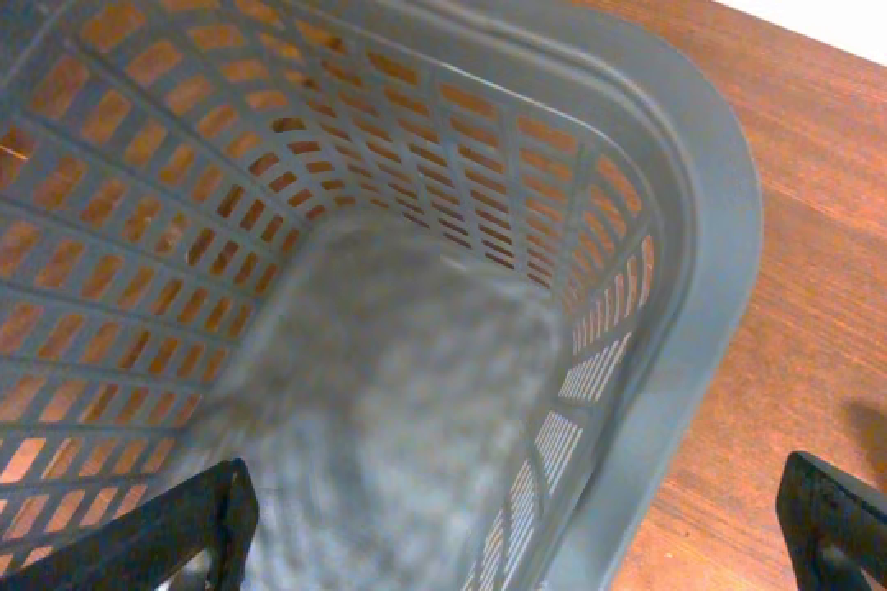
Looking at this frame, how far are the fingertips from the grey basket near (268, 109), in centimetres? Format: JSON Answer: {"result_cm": 30.4}
